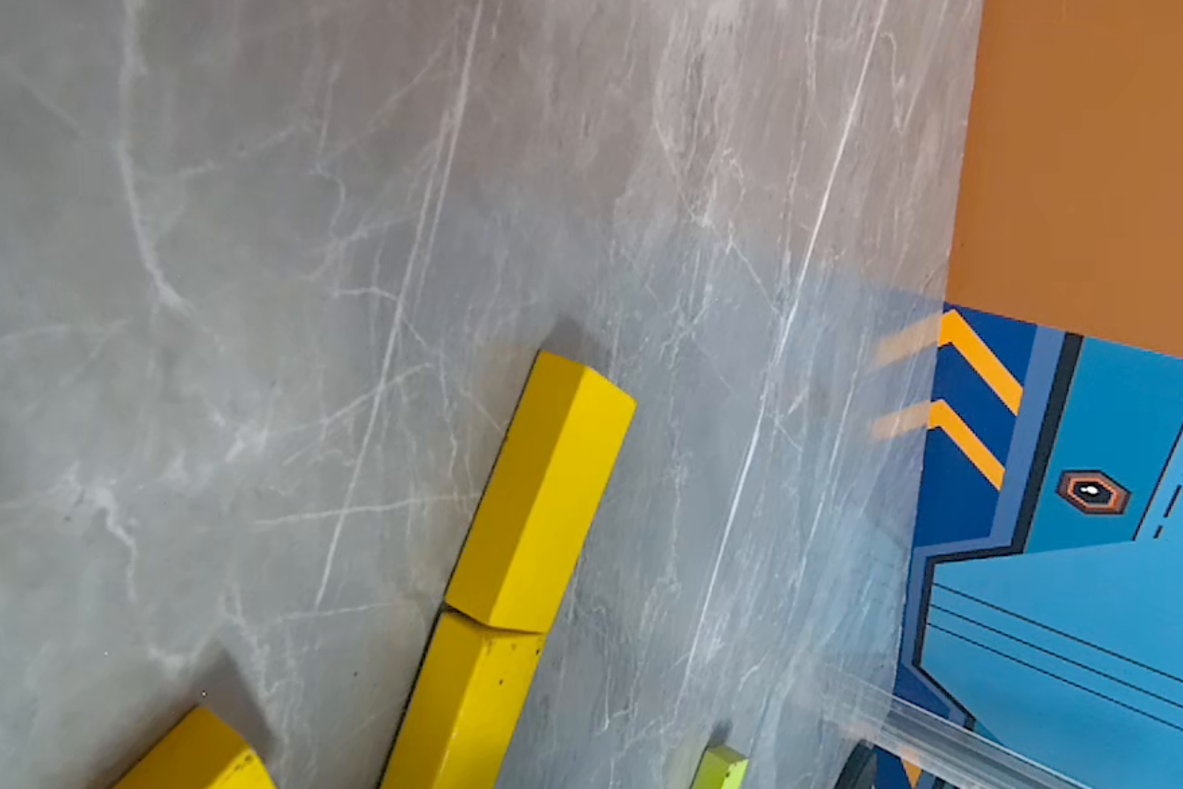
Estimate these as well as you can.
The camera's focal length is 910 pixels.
What is the longest dimension of the yellow block at x=574, y=415 (centimeters)? 6.0
Guess how far the yellow block at x=574, y=415 is from the lens. Measure in centimeters. 20.8
